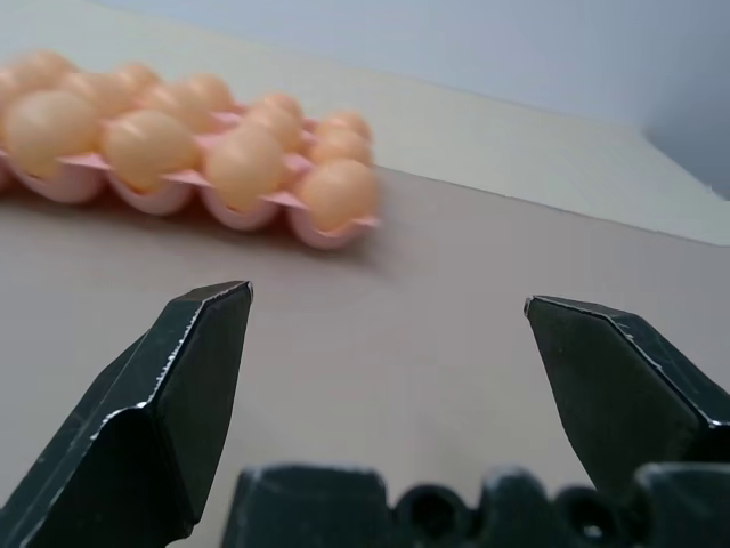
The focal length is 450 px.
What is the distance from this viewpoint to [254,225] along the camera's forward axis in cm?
22.6

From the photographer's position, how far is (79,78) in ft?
0.804

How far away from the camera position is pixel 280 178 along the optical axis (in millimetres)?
229

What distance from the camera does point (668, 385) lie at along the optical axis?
6.2 centimetres

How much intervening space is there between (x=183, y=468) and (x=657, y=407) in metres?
0.067

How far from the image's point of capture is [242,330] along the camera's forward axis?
94 mm

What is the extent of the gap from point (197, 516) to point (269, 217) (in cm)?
17.4

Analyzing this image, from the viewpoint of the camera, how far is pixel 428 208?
31.5 centimetres

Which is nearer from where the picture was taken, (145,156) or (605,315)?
(605,315)

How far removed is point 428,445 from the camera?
0.143 metres

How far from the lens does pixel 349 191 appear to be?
223 millimetres

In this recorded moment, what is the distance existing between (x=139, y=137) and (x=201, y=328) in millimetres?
174

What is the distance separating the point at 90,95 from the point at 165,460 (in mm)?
250

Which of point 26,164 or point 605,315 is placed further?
point 26,164

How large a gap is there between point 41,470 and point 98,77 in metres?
0.270

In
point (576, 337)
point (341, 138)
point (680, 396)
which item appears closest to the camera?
point (680, 396)

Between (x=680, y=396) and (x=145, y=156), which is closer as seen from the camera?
(x=680, y=396)

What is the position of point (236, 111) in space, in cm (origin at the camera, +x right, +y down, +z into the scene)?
(-8.4, -11.1, 30.7)

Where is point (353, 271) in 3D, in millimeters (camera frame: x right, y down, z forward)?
(-3, -1, 236)

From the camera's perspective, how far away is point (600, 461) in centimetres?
7.7

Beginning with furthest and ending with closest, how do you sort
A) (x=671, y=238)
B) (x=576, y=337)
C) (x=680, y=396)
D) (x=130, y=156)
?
(x=671, y=238) → (x=130, y=156) → (x=576, y=337) → (x=680, y=396)

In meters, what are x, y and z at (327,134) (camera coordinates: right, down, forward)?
(-0.020, -0.087, 0.283)
